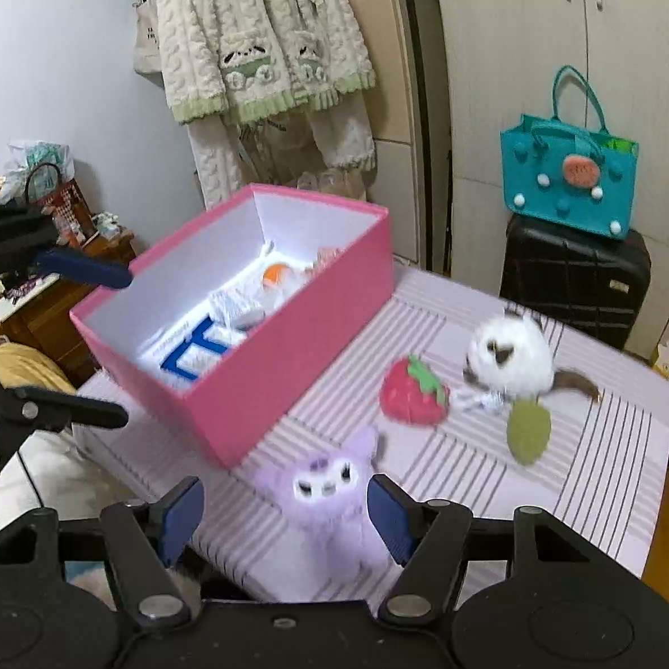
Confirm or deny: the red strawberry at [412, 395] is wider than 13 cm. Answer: no
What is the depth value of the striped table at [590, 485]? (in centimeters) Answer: 28.0 cm.
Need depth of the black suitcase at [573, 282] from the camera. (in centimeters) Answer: It's about 73.1 cm away.
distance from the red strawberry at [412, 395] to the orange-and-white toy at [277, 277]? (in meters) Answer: Approximately 0.224 m.
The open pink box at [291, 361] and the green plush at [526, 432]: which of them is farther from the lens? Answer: The open pink box, I'd say.
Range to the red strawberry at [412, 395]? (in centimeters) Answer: 33.9 cm, roughly.
